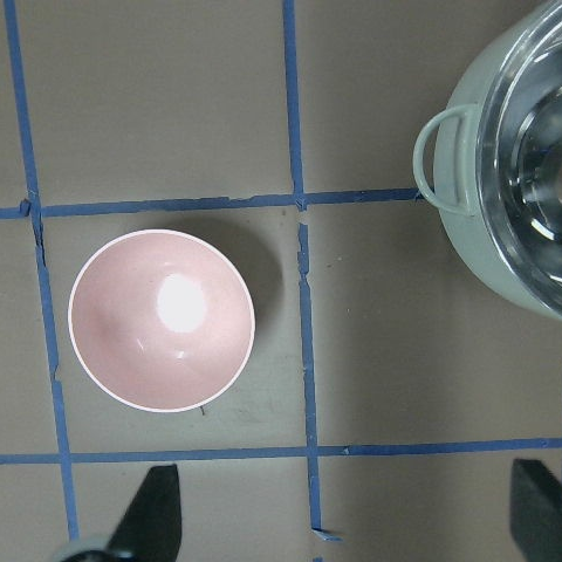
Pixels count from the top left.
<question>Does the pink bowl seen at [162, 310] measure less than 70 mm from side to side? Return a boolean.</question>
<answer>false</answer>
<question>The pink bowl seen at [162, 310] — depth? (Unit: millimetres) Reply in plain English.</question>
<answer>495 mm or so.</answer>
